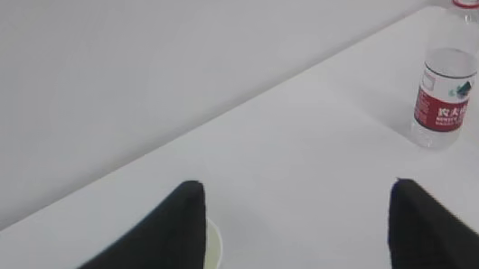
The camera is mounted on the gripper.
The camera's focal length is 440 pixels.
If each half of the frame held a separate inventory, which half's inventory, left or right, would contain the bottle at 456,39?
right
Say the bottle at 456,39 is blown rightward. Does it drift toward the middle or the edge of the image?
the edge
